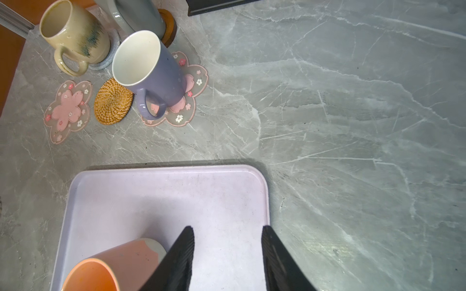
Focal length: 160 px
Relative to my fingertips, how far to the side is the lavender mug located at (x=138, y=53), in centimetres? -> 15.3 centimetres left or so.
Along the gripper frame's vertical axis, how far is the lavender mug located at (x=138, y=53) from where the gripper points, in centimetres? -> Shift 8.9 centimetres up.
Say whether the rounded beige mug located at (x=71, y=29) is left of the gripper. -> Yes
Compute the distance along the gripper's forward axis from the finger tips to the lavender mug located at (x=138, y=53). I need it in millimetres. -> 243 millimetres from the fingertips.
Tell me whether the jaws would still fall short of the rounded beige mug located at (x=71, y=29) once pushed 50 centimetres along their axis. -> No
